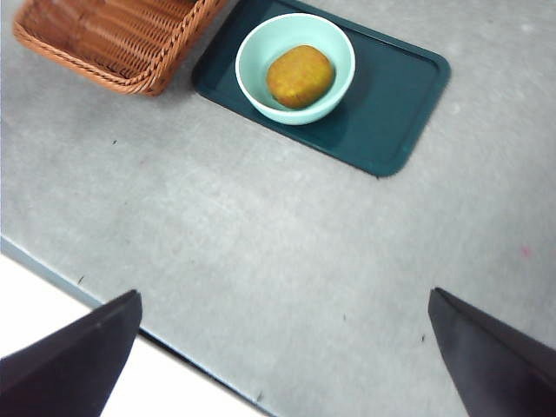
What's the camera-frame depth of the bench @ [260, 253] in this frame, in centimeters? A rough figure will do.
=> In camera coordinates, the bench @ [260, 253] has a depth of 40 centimeters.
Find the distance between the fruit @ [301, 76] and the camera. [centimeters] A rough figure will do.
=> In this image, the depth of the fruit @ [301, 76] is roughly 40 centimeters.
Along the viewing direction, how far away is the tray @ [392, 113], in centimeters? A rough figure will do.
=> In this image, the depth of the tray @ [392, 113] is roughly 43 centimeters.
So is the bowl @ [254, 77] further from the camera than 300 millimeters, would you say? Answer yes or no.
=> Yes.
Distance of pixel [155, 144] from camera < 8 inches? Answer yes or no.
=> No.
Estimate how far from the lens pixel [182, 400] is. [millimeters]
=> Pixel [182, 400] is at a depth of 371 millimeters.
